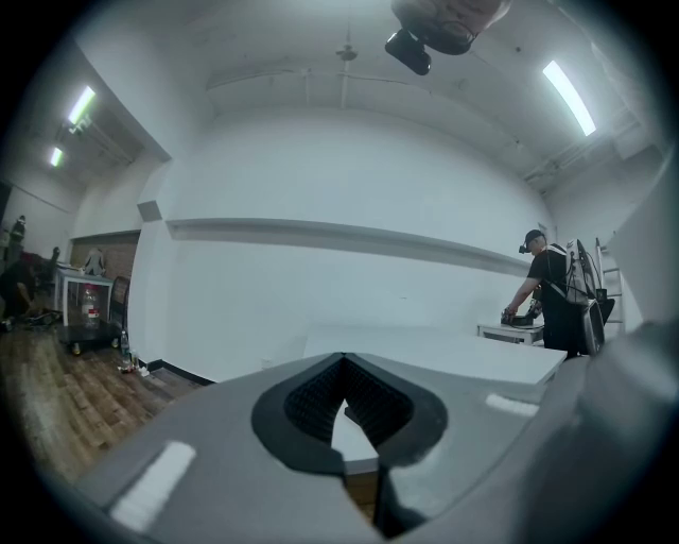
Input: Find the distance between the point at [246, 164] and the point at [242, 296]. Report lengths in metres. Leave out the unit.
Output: 1.107
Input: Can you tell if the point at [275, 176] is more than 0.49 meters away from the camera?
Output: yep
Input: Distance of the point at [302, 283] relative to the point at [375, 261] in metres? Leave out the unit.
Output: 0.552
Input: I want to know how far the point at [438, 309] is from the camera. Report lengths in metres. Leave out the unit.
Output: 1.178
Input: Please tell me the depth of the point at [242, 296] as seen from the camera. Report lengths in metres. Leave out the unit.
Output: 1.069
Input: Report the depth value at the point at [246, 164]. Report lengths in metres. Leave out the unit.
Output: 1.096
